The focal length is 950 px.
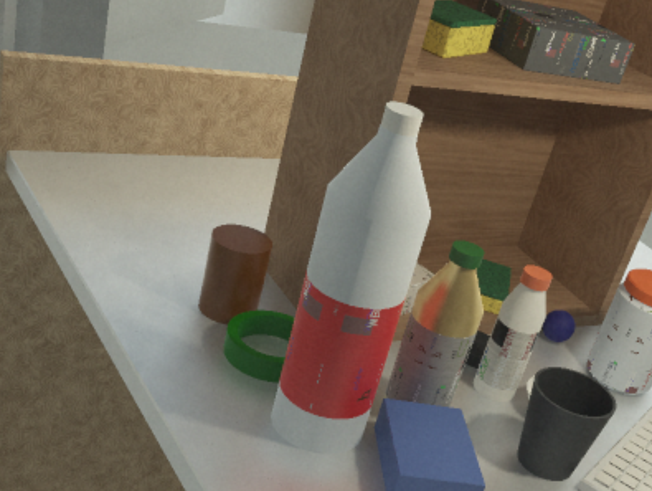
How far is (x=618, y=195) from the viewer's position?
3.846 ft

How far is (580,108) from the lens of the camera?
4.039 feet

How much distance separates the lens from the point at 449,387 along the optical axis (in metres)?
0.893

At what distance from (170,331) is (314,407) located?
0.697 feet

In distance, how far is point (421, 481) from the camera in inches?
31.15

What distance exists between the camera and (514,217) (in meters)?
1.309

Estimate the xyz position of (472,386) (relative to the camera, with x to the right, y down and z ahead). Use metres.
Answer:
(0.158, 0.150, 1.009)

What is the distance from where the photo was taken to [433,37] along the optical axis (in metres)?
0.948

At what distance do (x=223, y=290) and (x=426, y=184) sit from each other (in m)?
0.342

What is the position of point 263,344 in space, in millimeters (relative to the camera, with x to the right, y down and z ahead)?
(-65, 103, 989)

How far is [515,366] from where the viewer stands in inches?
38.35

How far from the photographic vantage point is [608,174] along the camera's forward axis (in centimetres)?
118.7

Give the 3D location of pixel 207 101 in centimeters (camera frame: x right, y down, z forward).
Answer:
(-16.2, -19.6, 135.9)

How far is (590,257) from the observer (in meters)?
1.214

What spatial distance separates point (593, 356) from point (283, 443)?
42.4 cm
